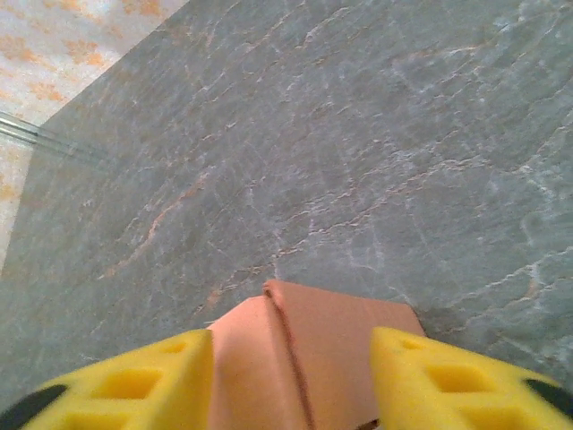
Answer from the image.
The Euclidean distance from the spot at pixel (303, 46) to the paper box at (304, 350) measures 23.6 centimetres.
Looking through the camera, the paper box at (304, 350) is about 9.4 centimetres away.
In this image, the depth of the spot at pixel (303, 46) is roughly 26.4 centimetres.
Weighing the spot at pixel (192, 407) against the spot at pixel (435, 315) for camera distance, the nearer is the spot at pixel (192, 407).
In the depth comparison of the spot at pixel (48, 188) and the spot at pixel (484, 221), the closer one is the spot at pixel (484, 221).
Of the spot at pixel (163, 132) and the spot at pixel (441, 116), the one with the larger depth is the spot at pixel (163, 132).
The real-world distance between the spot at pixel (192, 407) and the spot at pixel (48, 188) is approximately 59.9 centimetres.
